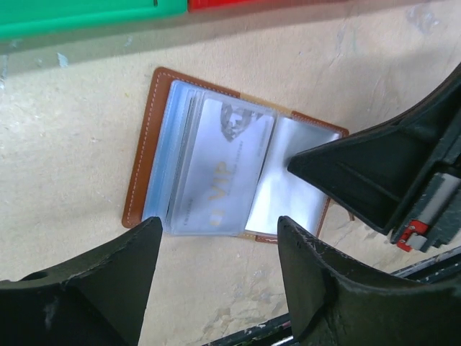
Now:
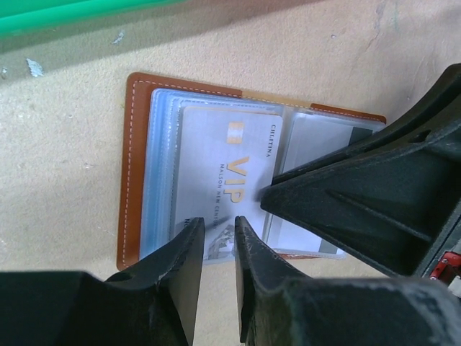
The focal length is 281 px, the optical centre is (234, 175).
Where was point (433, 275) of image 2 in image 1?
moved
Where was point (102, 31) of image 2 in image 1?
[115, 36]
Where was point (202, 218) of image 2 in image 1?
moved
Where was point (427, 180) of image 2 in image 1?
moved
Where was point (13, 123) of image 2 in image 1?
[41, 100]
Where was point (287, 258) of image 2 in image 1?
[258, 240]
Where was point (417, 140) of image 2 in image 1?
moved
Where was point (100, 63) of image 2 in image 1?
[112, 60]
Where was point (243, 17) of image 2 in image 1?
[226, 33]
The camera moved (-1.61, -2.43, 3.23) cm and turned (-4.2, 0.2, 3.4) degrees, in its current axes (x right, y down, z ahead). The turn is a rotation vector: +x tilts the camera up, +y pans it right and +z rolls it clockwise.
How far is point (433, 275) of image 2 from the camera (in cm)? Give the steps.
Match in image 1: it moved, so can't triangulate
Estimated depth: about 12.8 cm
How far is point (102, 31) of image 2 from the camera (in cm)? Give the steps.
Match in image 1: (115, 36)
Lens distortion: small
Corrected for the turn = (115, 36) rotated by (4.2, -0.2, -3.4) degrees = (100, 17)
Parallax in y = 17 - 31 = -14 px
Pixels from centre = 17 - 175 = -158 px
Depth = (focal length * move down - pixels from centre * move ahead) / parallax = (281 * (-2.43) - (-158) * 3.23) / (-14) = (-682.83 - (-510.34)) / (-14) = -172.49 / (-14) = 12.3 cm
